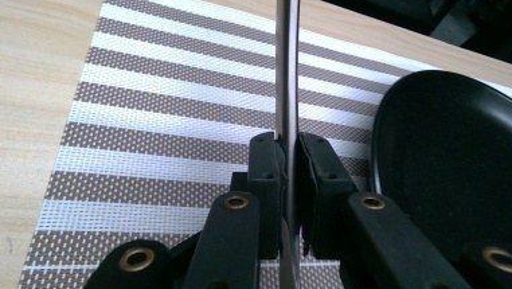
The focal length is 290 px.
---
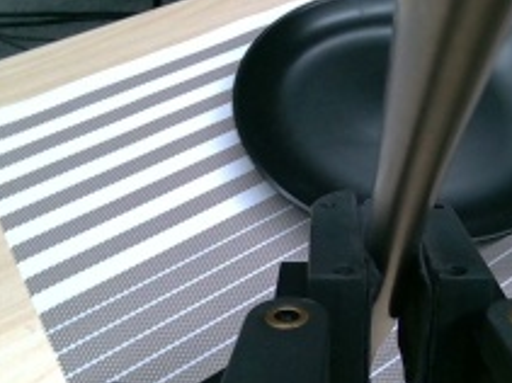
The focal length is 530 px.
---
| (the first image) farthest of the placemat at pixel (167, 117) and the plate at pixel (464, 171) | plate |
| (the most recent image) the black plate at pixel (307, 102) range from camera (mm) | 332 |
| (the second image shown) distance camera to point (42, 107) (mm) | 359 |
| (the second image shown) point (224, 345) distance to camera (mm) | 255 |
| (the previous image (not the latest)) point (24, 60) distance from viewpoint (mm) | 132 |
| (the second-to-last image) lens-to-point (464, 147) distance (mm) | 191 |
